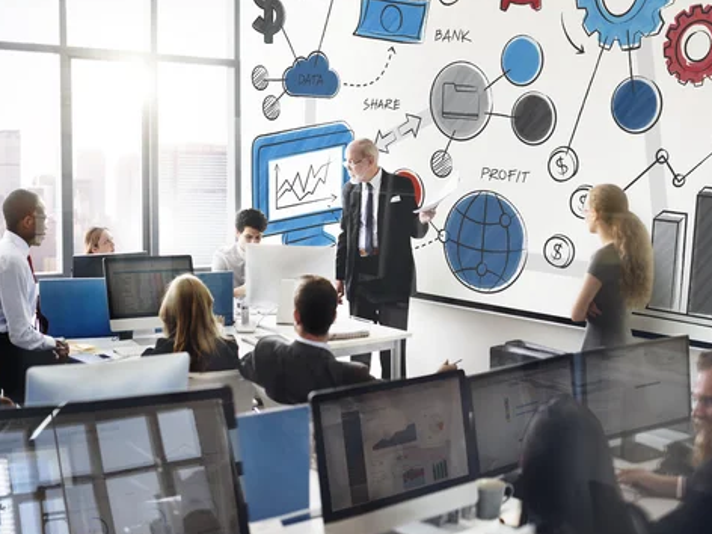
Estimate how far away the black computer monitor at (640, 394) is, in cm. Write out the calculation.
Edge pixels: (580, 387), (690, 387)
True size ≈ 31.7 cm
Size in the image = 690 - 580 = 110 px
Focal length ≈ 850 px
Distance = focal length · true size / size in the image = 850 · 31.7 / 110 = 245.0 cm
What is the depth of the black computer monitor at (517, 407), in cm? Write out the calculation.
Edge pixels: (507, 366), (507, 472)
True size ≈ 26.0 cm
Size in the image = 472 - 366 = 106 px
Distance = focal length · true size / size in the image = 850 · 26.0 / 106 = 208.5 cm
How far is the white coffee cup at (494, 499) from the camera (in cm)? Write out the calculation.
Edge pixels: (494, 478), (494, 520)
True size ≈ 10.0 cm
Size in the image = 520 - 478 = 42 px
Distance = focal length · true size / size in the image = 850 · 10.0 / 42 = 202.4 cm
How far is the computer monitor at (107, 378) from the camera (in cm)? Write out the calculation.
Edge pixels: (25, 388), (189, 372)
True size ≈ 39.2 cm
Size in the image = √((189 - 25)² + (388 - 372)²) = 165 px
Distance = focal length · true size / size in the image = 850 · 39.2 / 165 = 201.9 cm
